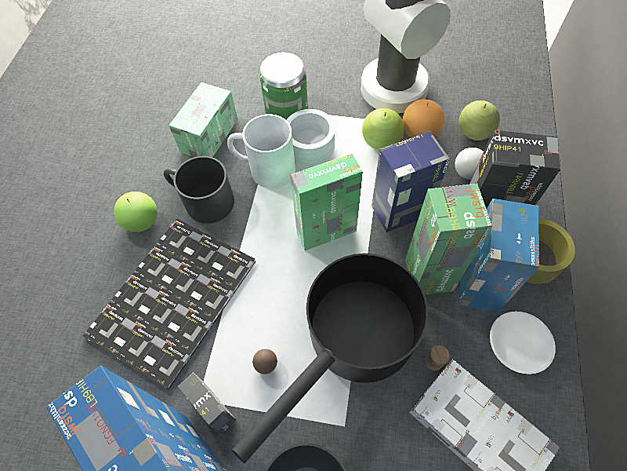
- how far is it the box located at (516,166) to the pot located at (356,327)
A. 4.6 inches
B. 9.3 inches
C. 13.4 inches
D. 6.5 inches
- C
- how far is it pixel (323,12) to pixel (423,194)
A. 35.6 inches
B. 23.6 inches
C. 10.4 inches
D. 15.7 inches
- B
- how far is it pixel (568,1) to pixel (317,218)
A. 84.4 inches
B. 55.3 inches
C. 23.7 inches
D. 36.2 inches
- A
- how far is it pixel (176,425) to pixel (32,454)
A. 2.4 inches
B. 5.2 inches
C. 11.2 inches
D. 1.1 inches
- C
